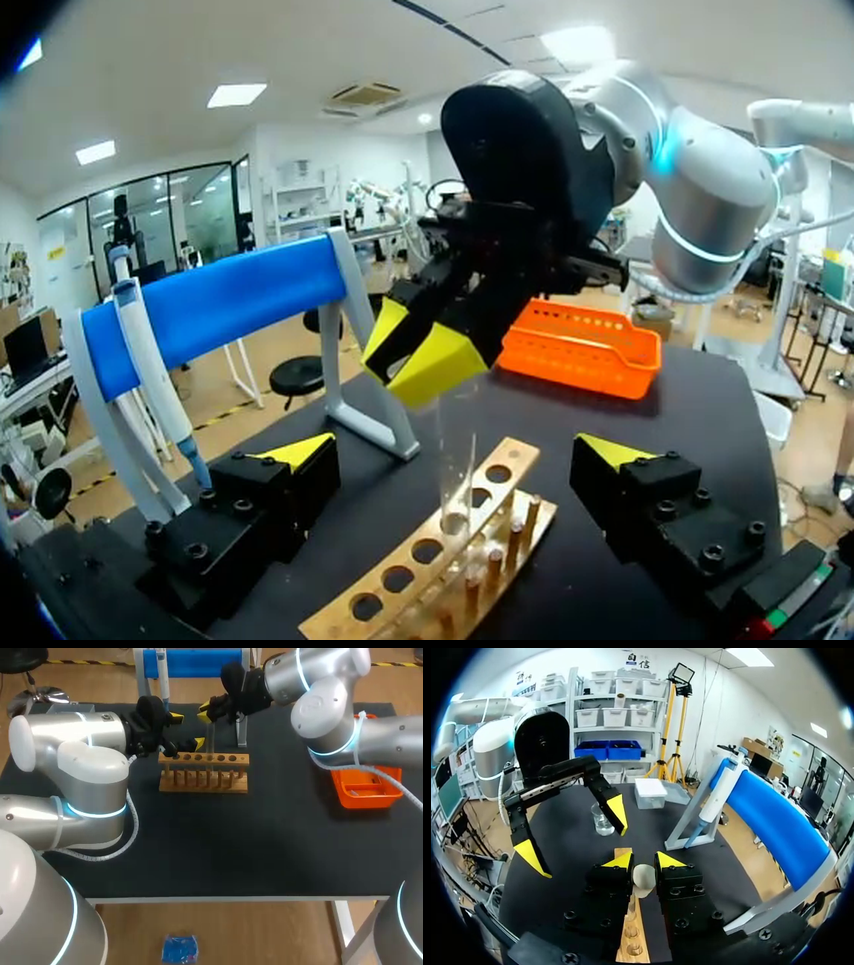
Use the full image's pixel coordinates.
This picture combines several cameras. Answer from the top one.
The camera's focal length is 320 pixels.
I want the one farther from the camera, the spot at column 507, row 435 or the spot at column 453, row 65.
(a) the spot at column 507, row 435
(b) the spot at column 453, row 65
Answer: b
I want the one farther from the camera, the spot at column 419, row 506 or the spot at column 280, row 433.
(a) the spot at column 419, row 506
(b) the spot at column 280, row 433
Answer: b
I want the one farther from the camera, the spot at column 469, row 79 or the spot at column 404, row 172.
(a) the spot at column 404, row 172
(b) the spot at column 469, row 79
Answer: a
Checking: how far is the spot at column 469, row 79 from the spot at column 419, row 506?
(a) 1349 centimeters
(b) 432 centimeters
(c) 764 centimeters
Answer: b
